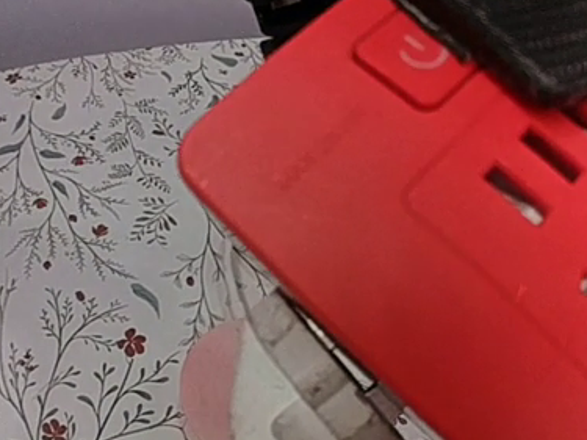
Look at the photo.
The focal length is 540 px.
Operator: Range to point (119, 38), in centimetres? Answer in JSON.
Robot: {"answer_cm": 59.6}
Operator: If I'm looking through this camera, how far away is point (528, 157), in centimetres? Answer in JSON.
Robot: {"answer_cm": 5.1}
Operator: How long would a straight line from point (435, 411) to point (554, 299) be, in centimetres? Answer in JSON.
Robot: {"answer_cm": 1.6}
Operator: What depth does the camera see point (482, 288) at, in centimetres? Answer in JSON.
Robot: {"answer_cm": 4.9}
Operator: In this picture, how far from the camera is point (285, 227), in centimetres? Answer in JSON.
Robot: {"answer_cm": 5.4}
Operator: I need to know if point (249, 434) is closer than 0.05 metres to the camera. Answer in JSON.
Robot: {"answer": false}
